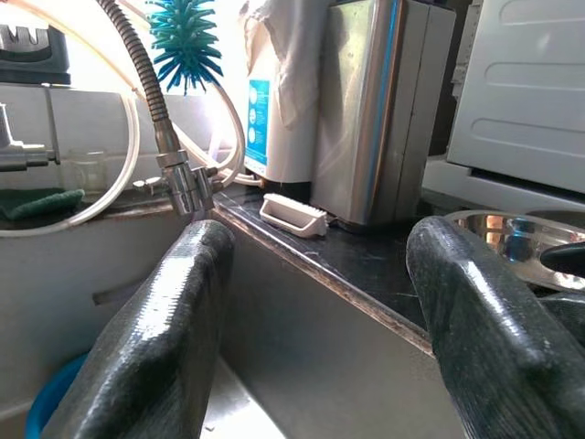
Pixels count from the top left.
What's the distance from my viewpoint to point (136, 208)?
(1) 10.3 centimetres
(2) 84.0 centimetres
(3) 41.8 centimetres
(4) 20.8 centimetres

3

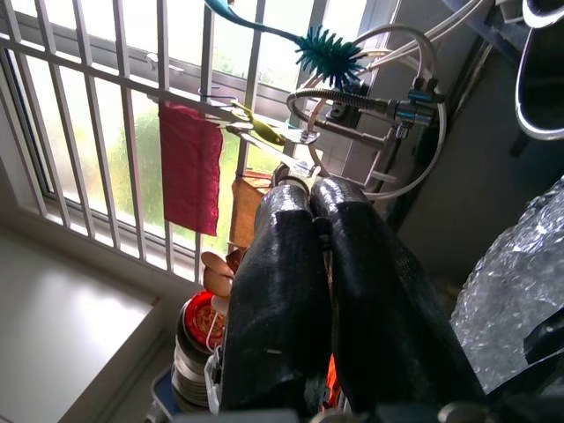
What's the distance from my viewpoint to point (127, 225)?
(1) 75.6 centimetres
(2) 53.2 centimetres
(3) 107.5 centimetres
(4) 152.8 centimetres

3

